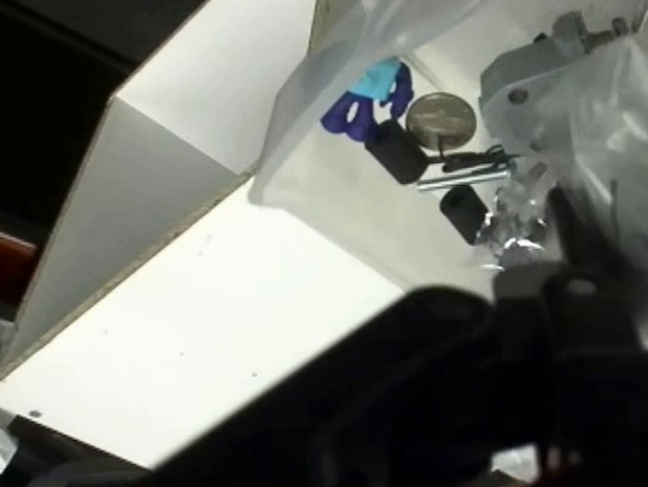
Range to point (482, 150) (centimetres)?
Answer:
26.1 centimetres
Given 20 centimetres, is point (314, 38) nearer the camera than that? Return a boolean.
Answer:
False
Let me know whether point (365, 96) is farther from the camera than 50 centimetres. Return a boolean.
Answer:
False
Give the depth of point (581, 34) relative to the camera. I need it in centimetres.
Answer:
22.5 centimetres
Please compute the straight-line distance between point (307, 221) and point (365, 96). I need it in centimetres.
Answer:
4.0 centimetres
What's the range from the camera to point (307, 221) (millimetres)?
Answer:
236 millimetres
